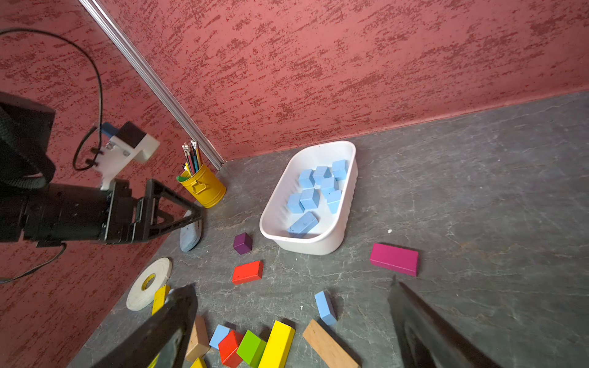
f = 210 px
Are your fingers closer to the white tub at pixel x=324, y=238 or the purple cube at pixel x=242, y=243?
Closest is the white tub.

Which direction and how far sideways to align the fingertips with the blue block at pixel x=322, y=297 (cm)?
Estimate: 4 centimetres right.

How much distance separates the camera from the blue block at pixel x=322, y=297 (cm)?
29 centimetres or so.

